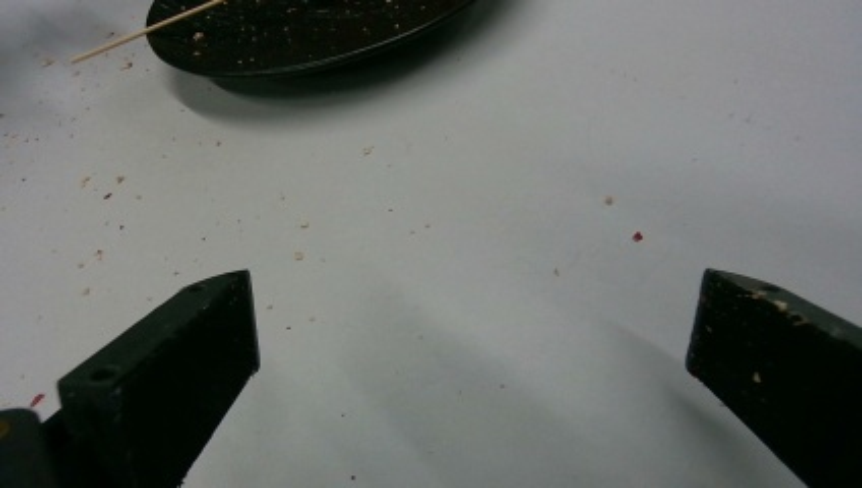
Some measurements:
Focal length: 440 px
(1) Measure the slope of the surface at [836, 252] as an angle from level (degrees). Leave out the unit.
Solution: 0
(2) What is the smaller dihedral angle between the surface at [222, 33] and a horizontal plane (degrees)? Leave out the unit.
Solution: 12
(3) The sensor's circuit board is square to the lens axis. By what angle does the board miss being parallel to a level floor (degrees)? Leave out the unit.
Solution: 37
